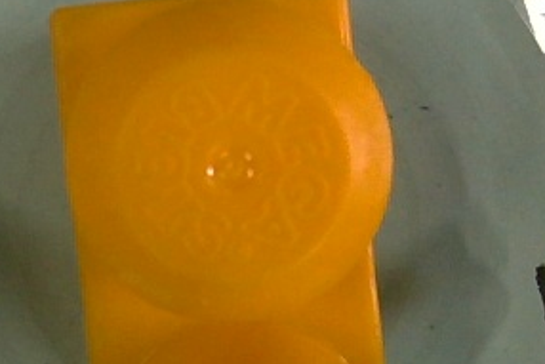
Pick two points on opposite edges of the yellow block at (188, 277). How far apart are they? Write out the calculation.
True size ≈ 3.1 cm
Edge pixels: (83, 288), (375, 259)
Apparent size = √((375 − 83)² + (288 − 259)²) = 293 px
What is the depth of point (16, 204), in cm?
11.4
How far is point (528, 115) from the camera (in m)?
0.115
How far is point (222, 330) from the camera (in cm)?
7.9
